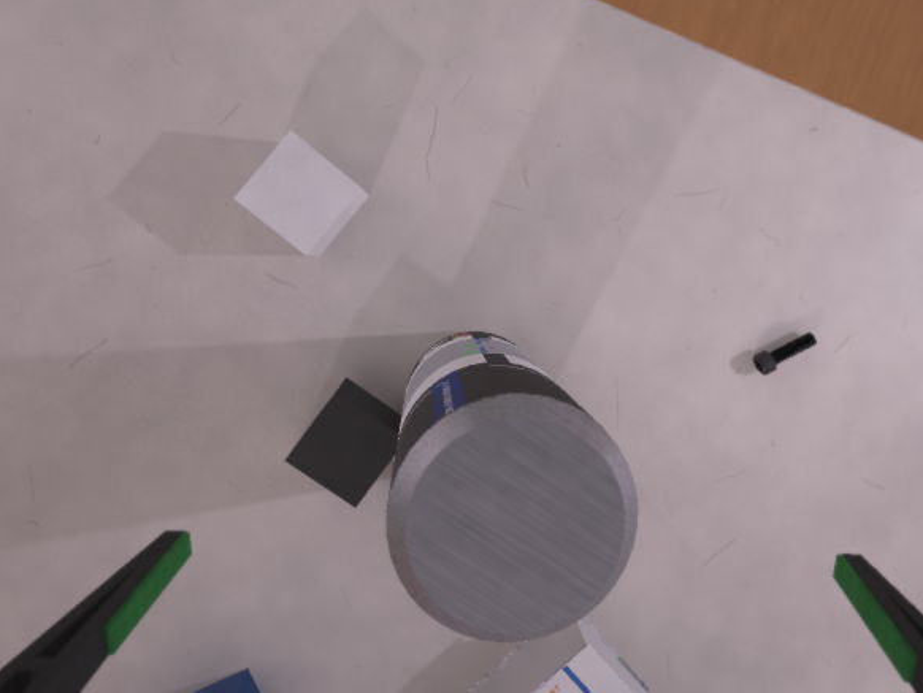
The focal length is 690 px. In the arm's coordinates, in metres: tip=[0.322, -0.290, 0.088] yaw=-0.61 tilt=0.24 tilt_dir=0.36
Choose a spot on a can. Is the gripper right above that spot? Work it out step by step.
Can: pixel (505, 495)
Going straight down, the gripper lands at: (497, 504)
Gap right in the picture ~ 0.001 m
Gap up in the picture ~ 0.002 m
Picture right, in the arm's axes = (cos(yaw), sin(yaw)) = (cos(-0.61), sin(-0.61)) = (0.820, -0.573)
Picture up, in the arm's axes = (-sin(yaw), cos(yaw)) = (0.573, 0.820)
Move = gap right * picture right + gap up * picture up = 0.001 * (0.820, -0.573) + 0.002 * (0.573, 0.820) = (0.002, 0.001) m
New position = tip + move = (0.322, -0.290) + (0.002, 0.001) = (0.324, -0.289) m
Distance to move = sqrt(0.002**2 + 0.001**2) = 0.002 m
Lined up (within 0.02 m)? 0.002 < 0.02, so yes
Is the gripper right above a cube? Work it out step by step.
Cube: pixel (302, 195)
Going straight down, the gripper lands at: (497, 504)
Gap right in the picture ~ -0.057 m
Gap up in the picture ~ 0.069 m
Picture right, in the arm's axes = (cos(yaw), sin(yaw)) = (cos(-0.61), sin(-0.61)) = (0.820, -0.573)
Picture up, in the arm's axes = (-sin(yaw), cos(yaw)) = (0.573, 0.820)
Move = gap right * picture right + gap up * picture up = -0.057 * (0.820, -0.573) + 0.069 * (0.573, 0.820) = (-0.007, 0.089) m
New position = tip + move = (0.322, -0.290) + (-0.007, 0.089) = (0.315, -0.201) m
Distance to move = sqrt((-0.007)**2 + 0.089**2) = 0.089 m
Lined up (within 0.02 m)? 0.089 >= 0.02, so no
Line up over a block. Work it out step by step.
Block: pixel (348, 443)
Going straight down, the gripper lands at: (497, 504)
Gap right in the picture ~ -0.041 m
Gap up in the picture ~ -0.015 m (as if seen from straight overhead; perspective puts the point's pixel above the landing spot)
Picture right, in the arm's axes = (cos(yaw), sin(yaw)) = (cos(-0.61), sin(-0.61)) = (0.820, -0.573)
Picture up, in the arm's axes = (-sin(yaw), cos(yaw)) = (0.573, 0.820)
Move = gap right * picture right + gap up * picture up = -0.041 * (0.820, -0.573) + (-0.015) * (0.573, 0.820) = (-0.042, 0.011) m
New position = tip + move = (0.322, -0.290) + (-0.042, 0.011) = (0.280, -0.279) m
Distance to move = sqrt((-0.042)**2 + 0.011**2) = 0.043 m
Lined up before moving (within 0.02 m)? 0.043 >= 0.02, so no
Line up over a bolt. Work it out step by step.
Bolt: pixel (782, 354)
Going straight down, the gripper lands at: (497, 504)
Gap right in the picture ~ 0.129 m
Gap up in the picture ~ 0.014 m
Picture right, in the arm's axes = (cos(yaw), sin(yaw)) = (cos(-0.61), sin(-0.61)) = (0.820, -0.573)
Picture up, in the arm's axes = (-sin(yaw), cos(yaw)) = (0.573, 0.820)
Move = gap right * picture right + gap up * picture up = 0.129 * (0.820, -0.573) + 0.014 * (0.573, 0.820) = (0.114, -0.062) m
New position = tip + move = (0.322, -0.290) + (0.114, -0.062) = (0.436, -0.352) m
Distance to move = sqrt(0.114**2 + (-0.062)**2) = 0.130 m
Lined up before moving (within 0.02 m)? 0.130 >= 0.02, so no
